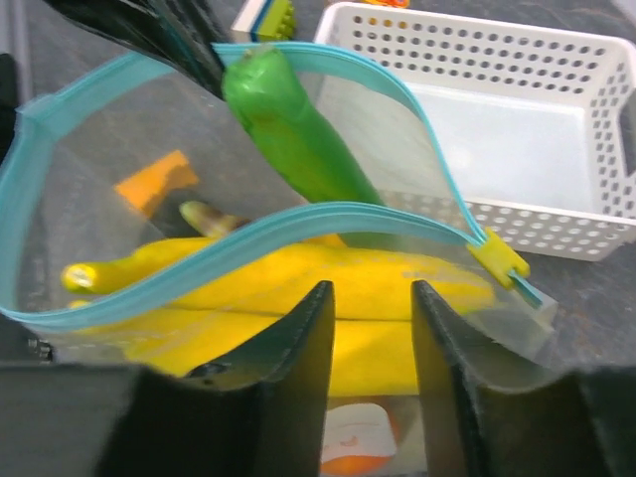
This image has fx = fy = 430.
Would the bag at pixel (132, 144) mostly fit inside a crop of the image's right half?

no

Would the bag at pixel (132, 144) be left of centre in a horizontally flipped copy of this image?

no

